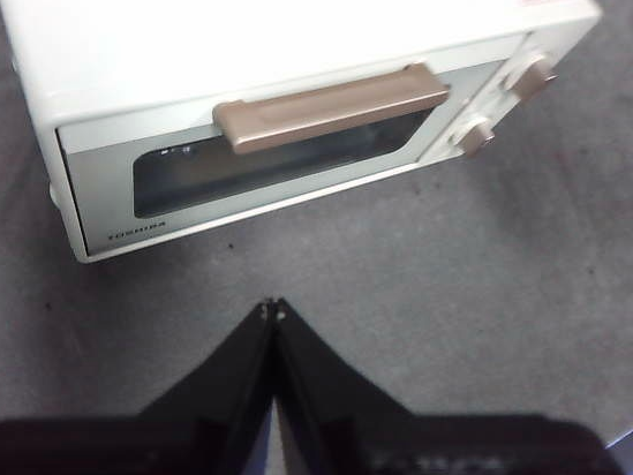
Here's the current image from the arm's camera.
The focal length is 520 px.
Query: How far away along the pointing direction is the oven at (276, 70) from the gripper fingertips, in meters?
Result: Approximately 0.167 m.
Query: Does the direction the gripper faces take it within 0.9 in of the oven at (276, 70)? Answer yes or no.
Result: No.
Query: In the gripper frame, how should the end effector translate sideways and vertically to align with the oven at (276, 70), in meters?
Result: Right by 0.001 m, then up by 0.045 m.
